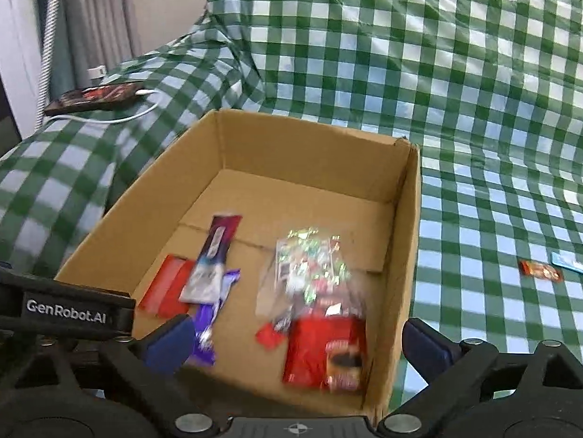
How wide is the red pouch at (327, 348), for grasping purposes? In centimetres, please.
about 7.3 centimetres
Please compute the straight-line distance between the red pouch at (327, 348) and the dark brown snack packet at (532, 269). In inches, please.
about 13.1 inches
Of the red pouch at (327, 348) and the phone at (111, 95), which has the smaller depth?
the red pouch
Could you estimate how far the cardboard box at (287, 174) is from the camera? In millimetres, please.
about 508 millimetres
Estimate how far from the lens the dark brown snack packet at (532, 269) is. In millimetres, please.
about 427 millimetres
